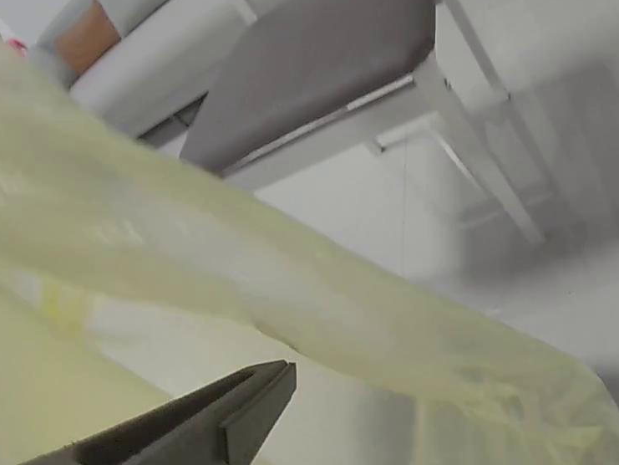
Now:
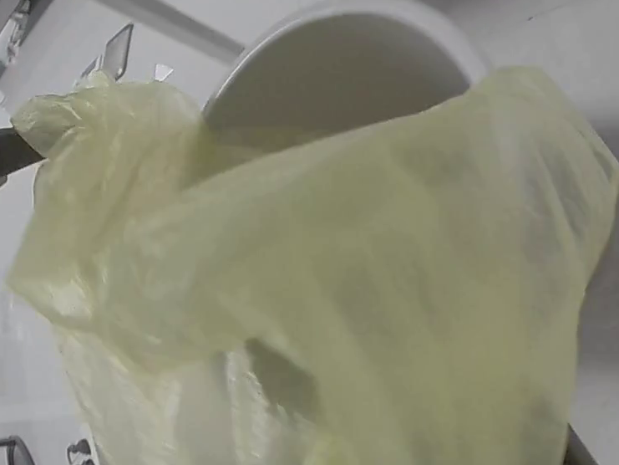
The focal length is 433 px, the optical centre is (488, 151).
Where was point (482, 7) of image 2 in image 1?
[539, 279]
